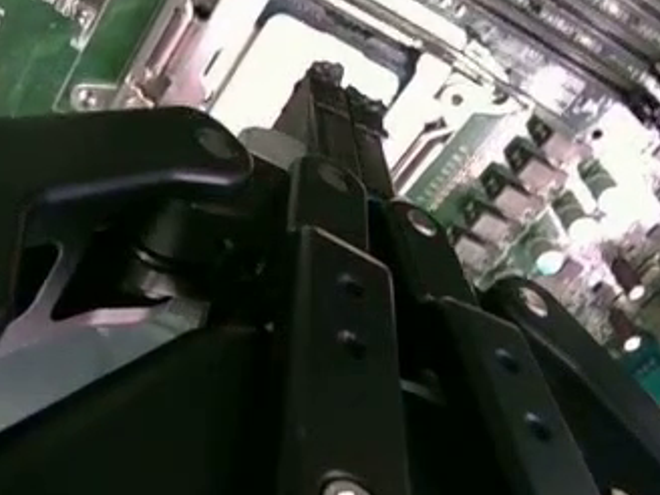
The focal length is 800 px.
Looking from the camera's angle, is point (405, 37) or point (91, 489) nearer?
point (91, 489)

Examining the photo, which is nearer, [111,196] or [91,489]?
[91,489]

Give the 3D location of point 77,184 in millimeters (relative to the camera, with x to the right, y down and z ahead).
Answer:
(-29, -7, 90)

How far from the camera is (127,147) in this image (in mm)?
100

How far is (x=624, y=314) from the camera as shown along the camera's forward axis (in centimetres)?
26.5

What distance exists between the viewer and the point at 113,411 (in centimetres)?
7.1

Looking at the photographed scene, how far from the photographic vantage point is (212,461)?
7.2 centimetres

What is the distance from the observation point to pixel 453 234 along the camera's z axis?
9.38 inches

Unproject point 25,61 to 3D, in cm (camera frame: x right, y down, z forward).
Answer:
(-7.8, -4.8, 19.7)

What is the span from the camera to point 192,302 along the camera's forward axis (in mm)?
111

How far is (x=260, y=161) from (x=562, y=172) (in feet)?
0.434

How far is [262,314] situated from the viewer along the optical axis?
9.6 centimetres

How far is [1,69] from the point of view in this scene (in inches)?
7.78

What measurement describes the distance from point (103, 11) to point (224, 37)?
0.031 metres

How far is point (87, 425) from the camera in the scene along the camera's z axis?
6.8 cm

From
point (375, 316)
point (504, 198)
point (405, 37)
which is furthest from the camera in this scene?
point (504, 198)

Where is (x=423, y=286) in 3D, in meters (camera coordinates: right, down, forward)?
(0.012, 0.005, 0.108)

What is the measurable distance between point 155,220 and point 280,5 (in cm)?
10.2

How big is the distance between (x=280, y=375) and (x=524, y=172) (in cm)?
16.2

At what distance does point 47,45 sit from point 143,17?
0.026 m

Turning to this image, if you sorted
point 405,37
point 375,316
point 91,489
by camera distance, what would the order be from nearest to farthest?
1. point 91,489
2. point 375,316
3. point 405,37

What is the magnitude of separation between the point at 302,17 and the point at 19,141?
114mm
